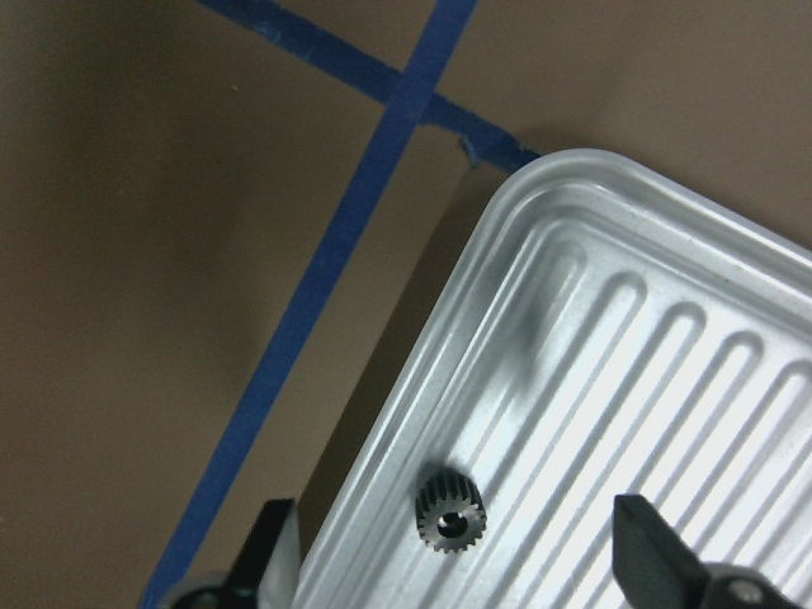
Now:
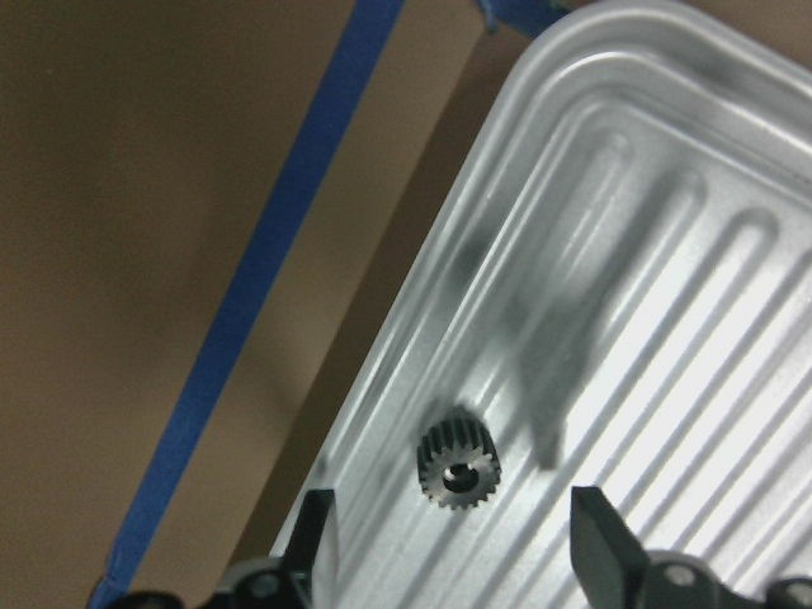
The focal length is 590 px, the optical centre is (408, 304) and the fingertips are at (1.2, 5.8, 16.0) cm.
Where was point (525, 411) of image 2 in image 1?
[506, 467]
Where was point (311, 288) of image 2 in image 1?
[328, 365]
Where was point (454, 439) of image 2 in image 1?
[447, 491]
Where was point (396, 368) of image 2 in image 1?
[398, 431]
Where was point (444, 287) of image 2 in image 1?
[438, 363]
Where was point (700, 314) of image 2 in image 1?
[648, 386]
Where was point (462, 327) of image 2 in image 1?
[452, 397]
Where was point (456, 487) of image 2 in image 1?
[448, 533]
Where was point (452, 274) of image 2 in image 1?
[444, 353]
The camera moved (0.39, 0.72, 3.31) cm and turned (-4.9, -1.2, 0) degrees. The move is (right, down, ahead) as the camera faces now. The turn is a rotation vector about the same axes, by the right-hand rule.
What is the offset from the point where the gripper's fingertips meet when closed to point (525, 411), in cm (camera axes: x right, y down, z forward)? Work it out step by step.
Same point in image 1: (506, 467)
Lens distortion: small
Without the rotation = (506, 467) rotated by (4.9, 1.2, 0) degrees = (517, 414)
Disparity in x = 517 - 525 = -8 px, too small to triangulate
Depth by eye ≈ 15.8 cm
Right of the camera = (x - centre x) · depth / focal length = (525 - 408) · 15.8 / 590 = 3.1 cm
Down from the camera = (y - centre y) · depth / focal length = (411 - 304) · 15.8 / 590 = 2.9 cm
From the fingertips = (right, down, depth) - fingertips = (3.1, 2.9, 15.8) - (1.2, 5.8, 16.0) = (1.9, -2.9, -0.2) cm
Between the fingers? no
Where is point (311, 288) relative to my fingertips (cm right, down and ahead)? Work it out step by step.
Same point in image 1: (328, 365)
Lens distortion: small
Without the rotation = (328, 365) rotated by (4.9, 1.2, 0) degrees = (341, 314)
Disparity in x = 341 - 311 = 30 px
Pixels from centre = 341 - 408 = -67 px
Depth = (focal length · move right - pixels from centre · move ahead) / disparity = (590 · 0.39 - (-67) · 3.31) / 30 = (230.1 - (-221.77)) / 30 = 451.87 / 30 = 15.1 cm
Right of the camera = (x - centre x) · depth / focal length = (311 - 408) · 15.1 / 590 = -2.5 cm
Down from the camera = (y - centre y) · depth / focal length = (288 - 304) · 15.1 / 590 = -0.4 cm
From the fingertips = (right, down, depth) - fingertips = (-2.5, -0.4, 15.1) - (1.2, 5.8, 16.0) = (-3.7, -6.2, -0.9) cm
Between the fingers? no
